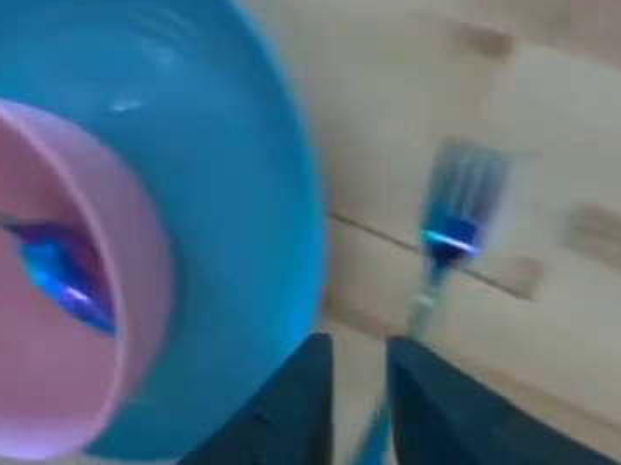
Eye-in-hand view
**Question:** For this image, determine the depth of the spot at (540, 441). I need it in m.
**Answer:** 0.06 metres or so.

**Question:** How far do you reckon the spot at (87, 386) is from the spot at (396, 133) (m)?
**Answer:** approx 0.18 metres

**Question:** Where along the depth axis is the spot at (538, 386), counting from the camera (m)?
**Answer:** Looks like 0.23 metres.

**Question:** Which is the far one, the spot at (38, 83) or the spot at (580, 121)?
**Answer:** The spot at (38, 83) is more distant.

